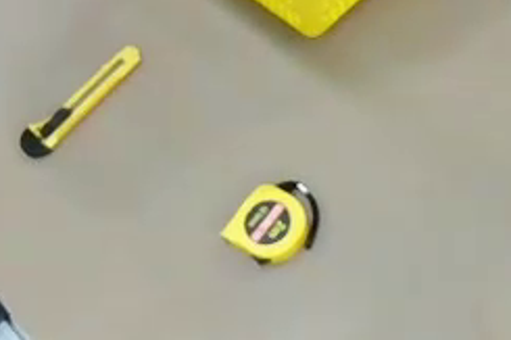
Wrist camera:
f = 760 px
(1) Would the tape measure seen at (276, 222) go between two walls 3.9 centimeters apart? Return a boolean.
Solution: false
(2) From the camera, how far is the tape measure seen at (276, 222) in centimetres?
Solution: 61.2
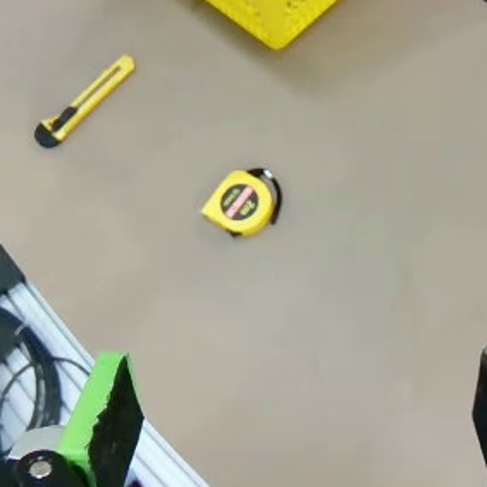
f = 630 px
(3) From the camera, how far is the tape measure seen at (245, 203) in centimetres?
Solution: 61.1
